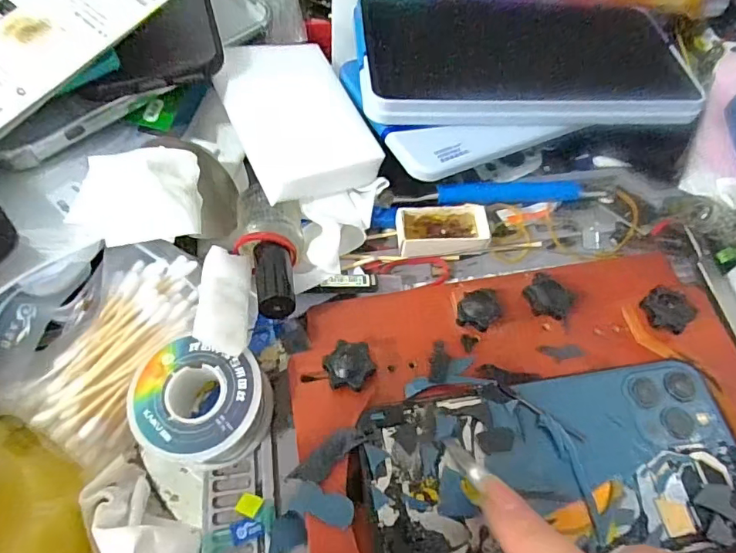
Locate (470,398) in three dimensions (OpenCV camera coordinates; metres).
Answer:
(0.046, 0.055, 0.226)

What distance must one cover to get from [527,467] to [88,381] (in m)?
0.19

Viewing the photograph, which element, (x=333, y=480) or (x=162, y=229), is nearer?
(x=333, y=480)

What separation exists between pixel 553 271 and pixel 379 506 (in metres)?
0.16

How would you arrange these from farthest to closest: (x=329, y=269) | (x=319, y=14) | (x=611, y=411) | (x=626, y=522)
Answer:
(x=319, y=14) > (x=329, y=269) > (x=611, y=411) > (x=626, y=522)

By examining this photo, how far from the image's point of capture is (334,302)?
10.13 inches

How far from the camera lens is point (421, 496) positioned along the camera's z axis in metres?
0.21

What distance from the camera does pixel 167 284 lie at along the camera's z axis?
0.753ft

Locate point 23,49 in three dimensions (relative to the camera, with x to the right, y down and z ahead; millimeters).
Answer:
(-161, -106, 236)

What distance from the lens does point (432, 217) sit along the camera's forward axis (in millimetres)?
277

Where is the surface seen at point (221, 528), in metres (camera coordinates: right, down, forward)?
(-0.062, 0.106, 0.214)

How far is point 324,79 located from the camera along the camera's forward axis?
11.02 inches

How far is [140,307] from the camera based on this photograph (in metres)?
0.22

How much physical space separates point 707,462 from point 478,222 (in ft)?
0.49

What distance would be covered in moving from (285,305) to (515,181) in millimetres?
159

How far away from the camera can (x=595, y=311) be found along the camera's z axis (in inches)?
10.24

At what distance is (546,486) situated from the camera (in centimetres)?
21.1

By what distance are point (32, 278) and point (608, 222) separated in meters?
0.29

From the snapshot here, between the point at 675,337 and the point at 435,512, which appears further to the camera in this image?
the point at 675,337

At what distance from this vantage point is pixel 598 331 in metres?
0.25

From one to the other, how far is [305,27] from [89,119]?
138mm

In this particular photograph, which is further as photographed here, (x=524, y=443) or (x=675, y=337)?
(x=675, y=337)

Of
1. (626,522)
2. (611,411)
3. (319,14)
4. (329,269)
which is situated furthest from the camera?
(319,14)
